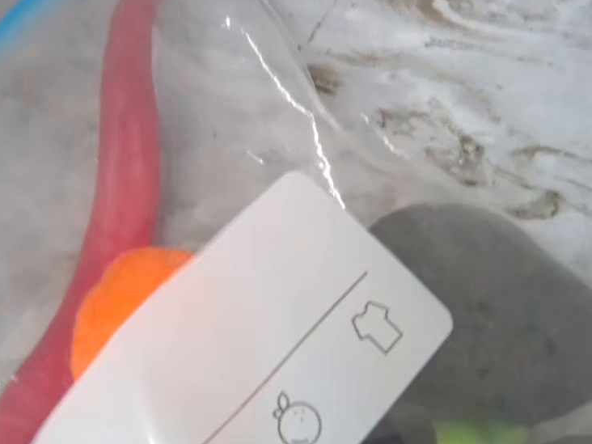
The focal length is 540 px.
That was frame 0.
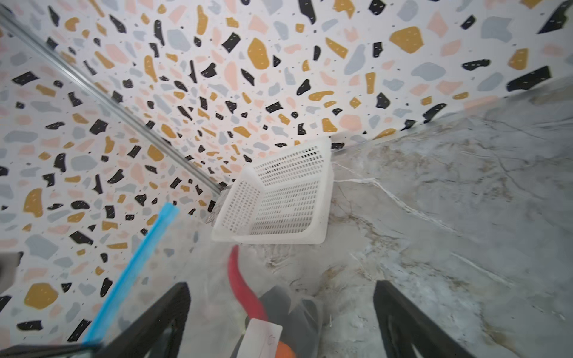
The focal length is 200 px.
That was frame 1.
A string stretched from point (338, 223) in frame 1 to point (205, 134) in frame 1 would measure 56.6cm.
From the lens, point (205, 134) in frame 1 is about 75.1cm away.
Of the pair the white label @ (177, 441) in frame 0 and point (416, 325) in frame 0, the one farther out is point (416, 325) in frame 0.
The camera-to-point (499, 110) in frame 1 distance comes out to 39.0cm.
